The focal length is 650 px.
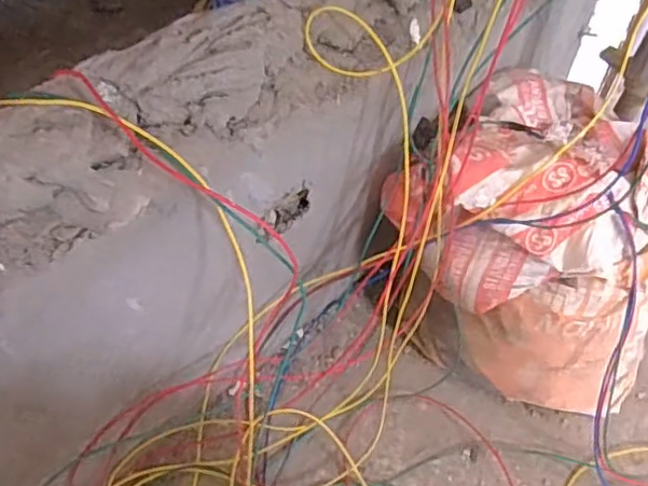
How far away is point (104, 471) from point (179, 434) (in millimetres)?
111

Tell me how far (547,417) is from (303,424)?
362mm

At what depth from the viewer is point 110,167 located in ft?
1.811

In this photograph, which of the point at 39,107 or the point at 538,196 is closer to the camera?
the point at 39,107

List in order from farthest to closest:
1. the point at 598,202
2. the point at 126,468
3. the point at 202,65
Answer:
the point at 126,468
the point at 598,202
the point at 202,65

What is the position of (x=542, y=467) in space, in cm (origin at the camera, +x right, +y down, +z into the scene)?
(31.1, 31.9, 90.6)

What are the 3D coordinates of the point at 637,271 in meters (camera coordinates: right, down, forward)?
(0.385, 0.034, 0.775)

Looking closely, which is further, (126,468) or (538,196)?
(126,468)

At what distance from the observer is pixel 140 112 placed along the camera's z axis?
22.46 inches

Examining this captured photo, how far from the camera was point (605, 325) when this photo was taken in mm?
826

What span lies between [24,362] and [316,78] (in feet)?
1.275

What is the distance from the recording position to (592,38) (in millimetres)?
1035

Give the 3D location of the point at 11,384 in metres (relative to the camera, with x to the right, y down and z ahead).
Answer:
(-0.290, 0.131, 0.616)

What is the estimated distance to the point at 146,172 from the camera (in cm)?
56.8

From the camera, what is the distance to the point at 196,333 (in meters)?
0.783

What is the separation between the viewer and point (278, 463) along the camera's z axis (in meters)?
0.884

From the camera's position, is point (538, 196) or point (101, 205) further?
point (538, 196)

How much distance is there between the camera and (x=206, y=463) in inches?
35.05

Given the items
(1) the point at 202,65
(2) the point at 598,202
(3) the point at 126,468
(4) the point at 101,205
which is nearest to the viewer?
(4) the point at 101,205

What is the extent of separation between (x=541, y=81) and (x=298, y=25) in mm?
382

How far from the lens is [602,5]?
0.996 m

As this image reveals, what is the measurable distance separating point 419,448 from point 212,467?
0.958 ft

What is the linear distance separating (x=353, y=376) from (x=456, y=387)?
0.535ft
